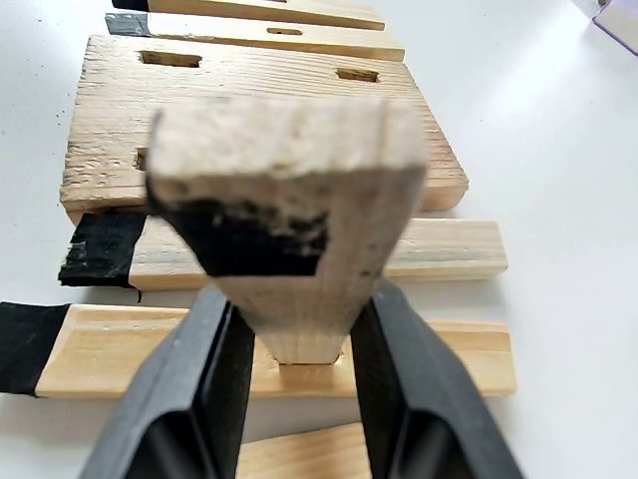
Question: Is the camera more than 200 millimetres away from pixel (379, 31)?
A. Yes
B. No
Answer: A.

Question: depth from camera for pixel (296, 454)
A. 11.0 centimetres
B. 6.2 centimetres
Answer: A.

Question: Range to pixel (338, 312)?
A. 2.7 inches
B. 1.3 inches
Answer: A.

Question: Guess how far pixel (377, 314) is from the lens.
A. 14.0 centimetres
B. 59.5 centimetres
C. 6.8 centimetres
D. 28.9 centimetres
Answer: C.

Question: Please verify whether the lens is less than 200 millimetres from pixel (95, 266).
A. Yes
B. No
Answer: A.

